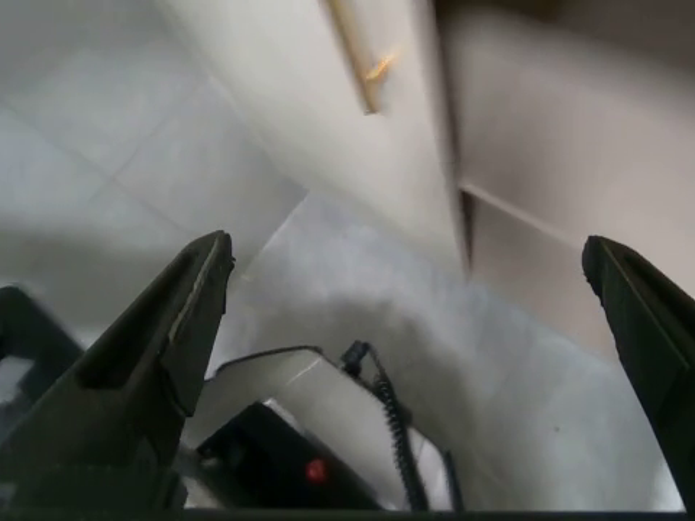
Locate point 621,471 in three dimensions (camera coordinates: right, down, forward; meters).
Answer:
(0.401, 0.308, 0.666)

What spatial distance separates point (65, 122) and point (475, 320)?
666 millimetres

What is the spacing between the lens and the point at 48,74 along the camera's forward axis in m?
0.566

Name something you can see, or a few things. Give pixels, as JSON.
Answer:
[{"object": "brass handle", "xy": [355, 58]}]

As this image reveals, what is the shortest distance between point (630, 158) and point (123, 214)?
0.698 metres

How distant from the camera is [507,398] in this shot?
759 millimetres

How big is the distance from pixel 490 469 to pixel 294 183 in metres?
0.631

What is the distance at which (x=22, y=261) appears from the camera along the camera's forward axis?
70.6 centimetres

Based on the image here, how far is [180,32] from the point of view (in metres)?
0.635

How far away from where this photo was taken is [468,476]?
2.511 ft

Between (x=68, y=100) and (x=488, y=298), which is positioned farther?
(x=488, y=298)

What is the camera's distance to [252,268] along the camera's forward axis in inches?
40.41

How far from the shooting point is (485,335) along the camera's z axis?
0.798 metres

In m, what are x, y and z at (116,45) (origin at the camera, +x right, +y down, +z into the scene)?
(-0.280, -0.262, 0.594)

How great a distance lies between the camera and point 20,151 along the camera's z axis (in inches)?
23.70

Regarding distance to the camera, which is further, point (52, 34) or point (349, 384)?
point (349, 384)

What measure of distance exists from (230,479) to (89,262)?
0.406m

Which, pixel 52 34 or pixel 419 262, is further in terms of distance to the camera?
pixel 419 262
